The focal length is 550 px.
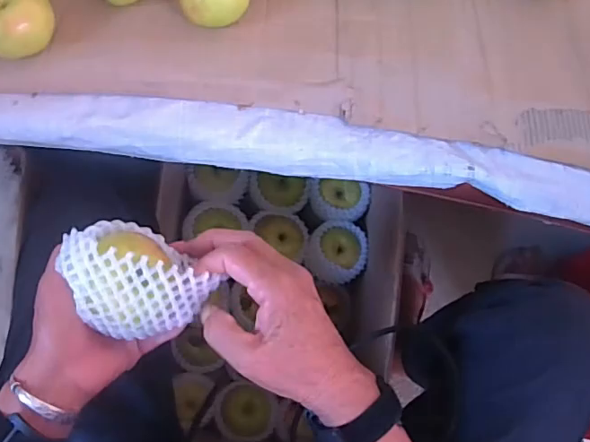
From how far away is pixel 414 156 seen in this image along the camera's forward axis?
42.5 centimetres

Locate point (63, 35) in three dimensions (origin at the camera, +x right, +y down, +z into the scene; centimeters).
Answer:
(-18.7, -16.5, 42.4)

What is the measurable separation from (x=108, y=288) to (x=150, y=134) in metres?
0.151

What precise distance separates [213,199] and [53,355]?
1.406 feet

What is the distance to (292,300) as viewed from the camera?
0.326 metres

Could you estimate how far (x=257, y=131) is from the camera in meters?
0.426

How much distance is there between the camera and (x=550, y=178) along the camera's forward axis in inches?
17.15

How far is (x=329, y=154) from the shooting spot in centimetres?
42.6

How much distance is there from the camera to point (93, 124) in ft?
1.362

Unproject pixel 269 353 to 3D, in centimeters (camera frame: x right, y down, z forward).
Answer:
(-1.4, 7.8, 32.2)

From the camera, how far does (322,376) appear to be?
1.070 feet

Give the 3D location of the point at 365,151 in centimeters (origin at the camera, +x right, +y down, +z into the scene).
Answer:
(5.6, -5.4, 42.8)

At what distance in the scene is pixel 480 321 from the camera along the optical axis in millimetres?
410

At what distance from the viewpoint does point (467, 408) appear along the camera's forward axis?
37.1cm
